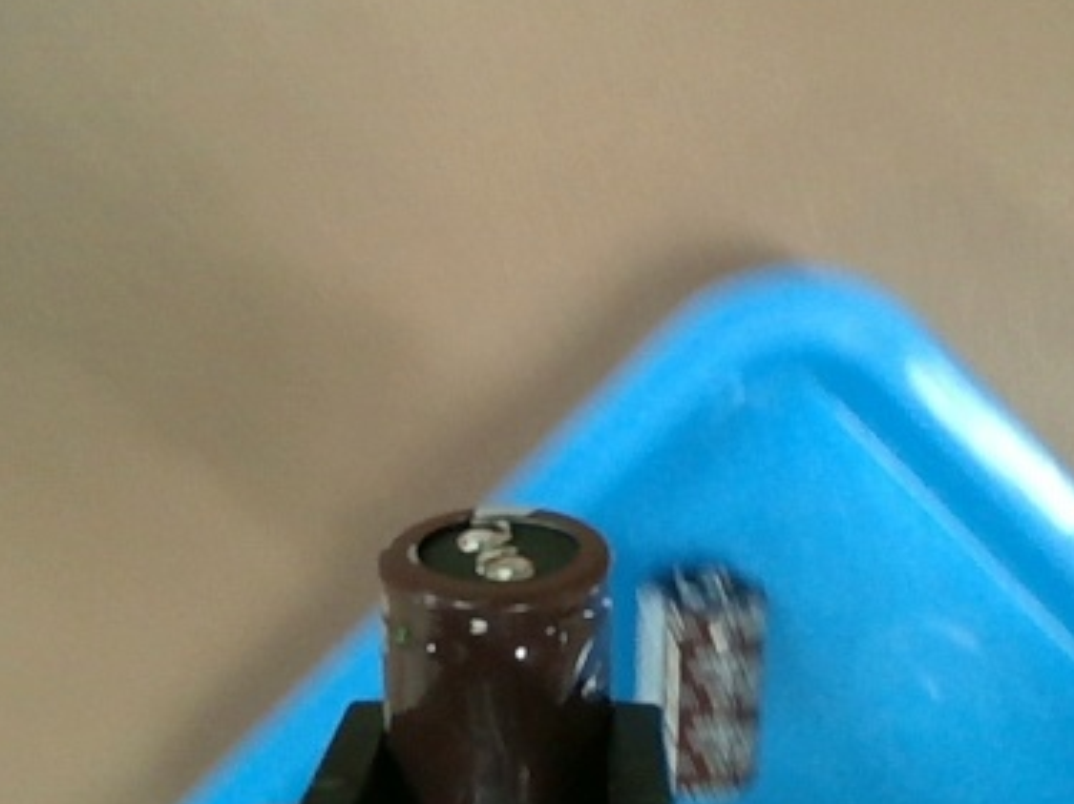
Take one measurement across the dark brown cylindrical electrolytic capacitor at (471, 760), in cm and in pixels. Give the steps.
Physical size: about 2.6 cm
Edges: (398, 761), (601, 760)
Size in pixels = sqrt((601 - 398)^2 + (761 - 760)^2) = 203 px
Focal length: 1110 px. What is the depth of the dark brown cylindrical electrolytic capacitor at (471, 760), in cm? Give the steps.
Depth = focal length * physical size / size in pixels = 1110 * 2.6 / 203 = 14.2 cm
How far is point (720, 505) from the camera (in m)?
0.269
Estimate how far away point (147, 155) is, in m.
0.267
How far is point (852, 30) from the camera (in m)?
0.253
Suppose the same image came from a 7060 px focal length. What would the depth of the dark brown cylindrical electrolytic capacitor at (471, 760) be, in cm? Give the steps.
Depth = focal length * physical size / size in pixels = 7060 * 2.6 / 203 = 90.4 cm
